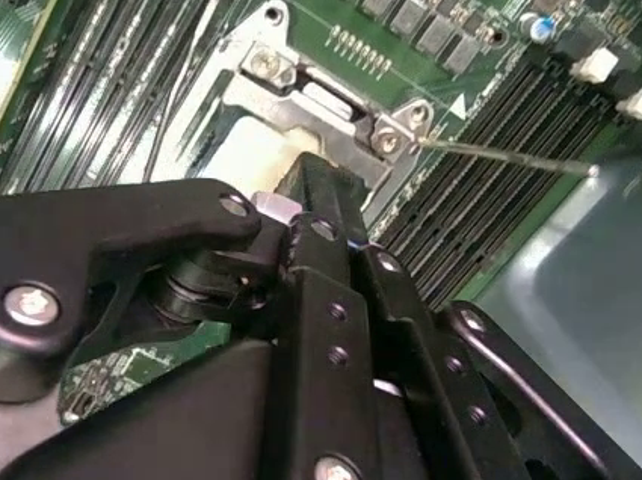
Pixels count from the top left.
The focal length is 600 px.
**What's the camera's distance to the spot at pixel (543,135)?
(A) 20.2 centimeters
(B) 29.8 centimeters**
A

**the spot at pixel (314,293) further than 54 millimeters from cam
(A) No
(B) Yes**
B

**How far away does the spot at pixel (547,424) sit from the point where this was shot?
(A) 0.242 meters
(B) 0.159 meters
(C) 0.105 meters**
C

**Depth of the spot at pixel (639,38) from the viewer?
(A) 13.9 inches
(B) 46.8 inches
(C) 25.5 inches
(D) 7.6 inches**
D

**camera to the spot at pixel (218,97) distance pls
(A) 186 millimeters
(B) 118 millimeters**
A

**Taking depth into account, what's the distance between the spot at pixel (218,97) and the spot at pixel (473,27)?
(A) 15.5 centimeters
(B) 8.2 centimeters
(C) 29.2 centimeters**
B

